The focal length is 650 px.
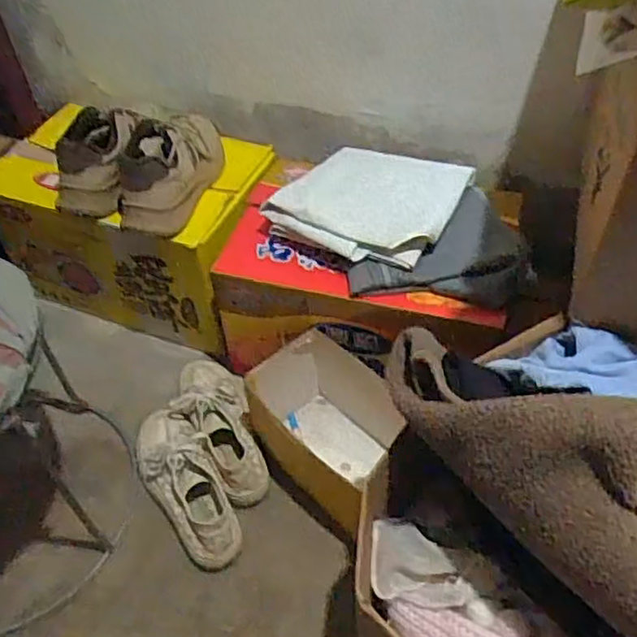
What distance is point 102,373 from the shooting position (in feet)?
3.38

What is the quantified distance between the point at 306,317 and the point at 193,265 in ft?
0.59

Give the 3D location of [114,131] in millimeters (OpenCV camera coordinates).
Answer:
(-294, -269, 933)

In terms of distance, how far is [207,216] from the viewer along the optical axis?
931 mm

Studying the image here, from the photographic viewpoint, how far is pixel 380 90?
975mm

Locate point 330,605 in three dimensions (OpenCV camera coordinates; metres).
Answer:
(0.014, 0.336, 0.758)

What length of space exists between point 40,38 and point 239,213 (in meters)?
0.47

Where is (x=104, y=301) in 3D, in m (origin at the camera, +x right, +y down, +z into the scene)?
(-0.346, -0.027, 1.048)

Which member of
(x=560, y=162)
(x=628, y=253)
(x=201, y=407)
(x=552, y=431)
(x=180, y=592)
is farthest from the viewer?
(x=560, y=162)

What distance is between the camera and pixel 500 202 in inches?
36.36

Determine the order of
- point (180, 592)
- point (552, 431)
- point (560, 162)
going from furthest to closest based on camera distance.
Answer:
1. point (560, 162)
2. point (180, 592)
3. point (552, 431)

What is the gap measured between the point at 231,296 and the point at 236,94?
369 millimetres

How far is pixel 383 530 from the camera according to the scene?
60.0cm

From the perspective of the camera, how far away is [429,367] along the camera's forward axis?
0.52 m

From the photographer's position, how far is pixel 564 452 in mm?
420

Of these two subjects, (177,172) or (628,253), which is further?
(177,172)

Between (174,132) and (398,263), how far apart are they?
38.4cm

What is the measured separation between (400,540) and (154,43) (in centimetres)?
82.2

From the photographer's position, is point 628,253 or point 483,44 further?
point 483,44

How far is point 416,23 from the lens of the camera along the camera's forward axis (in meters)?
0.86

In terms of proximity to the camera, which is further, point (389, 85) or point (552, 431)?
point (389, 85)

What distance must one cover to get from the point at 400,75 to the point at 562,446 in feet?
2.27

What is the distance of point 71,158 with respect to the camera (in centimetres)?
89.2
